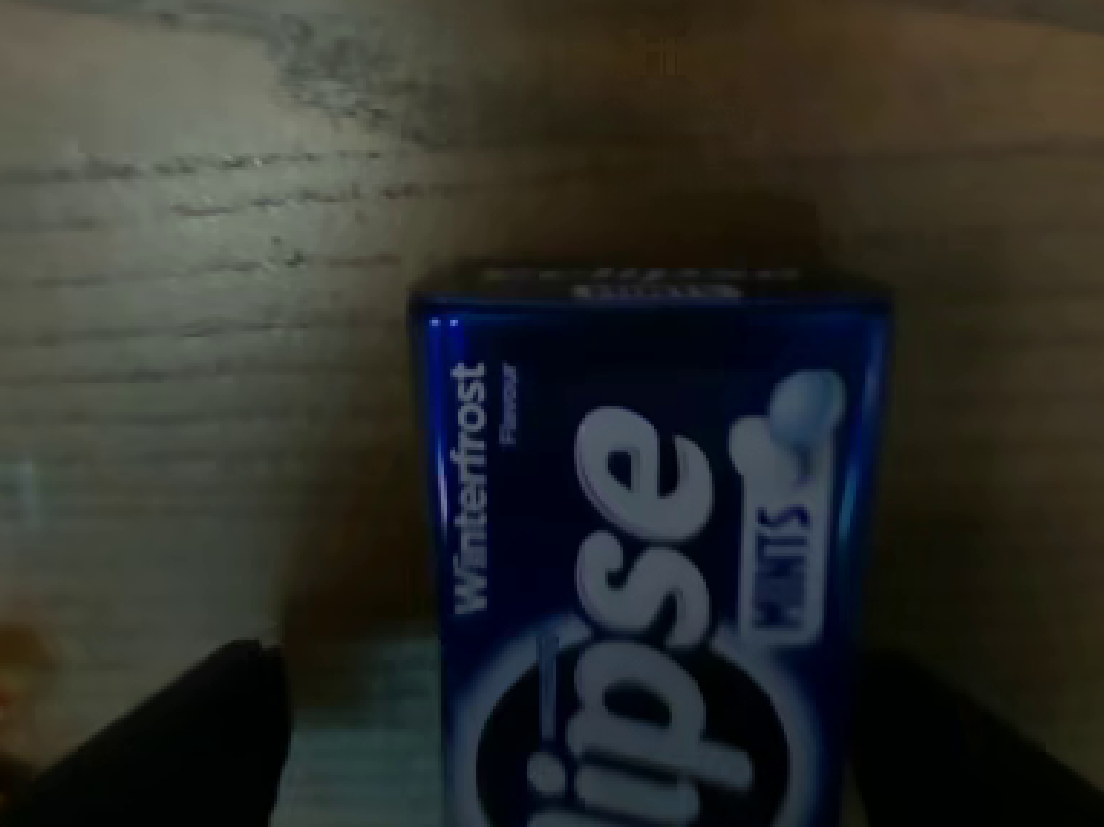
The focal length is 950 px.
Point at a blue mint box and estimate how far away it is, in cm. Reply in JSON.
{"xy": [652, 551], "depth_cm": 7.6}
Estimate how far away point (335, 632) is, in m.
0.105
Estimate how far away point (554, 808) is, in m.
0.081
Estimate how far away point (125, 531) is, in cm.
10.2
